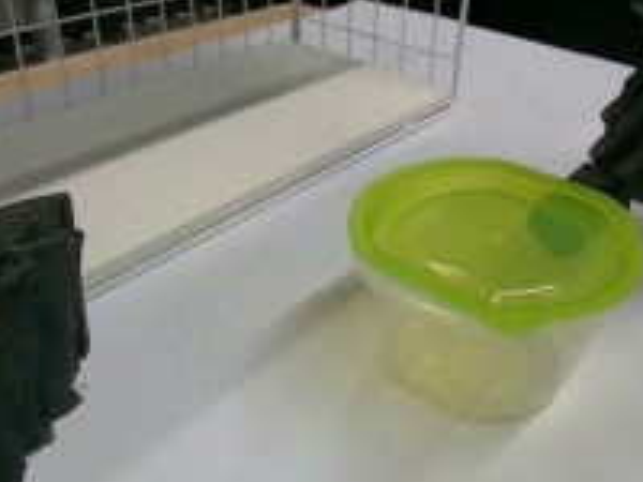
**Question:** distance from camera to the spot at (146, 165)?
**Answer:** It's roughly 380 mm from the lens.

**Question:** distance from camera to the spot at (133, 168)?
**Answer:** It's roughly 375 mm from the lens.

**Question:** distance from camera to the spot at (612, 155)?
**Answer:** It's roughly 291 mm from the lens.

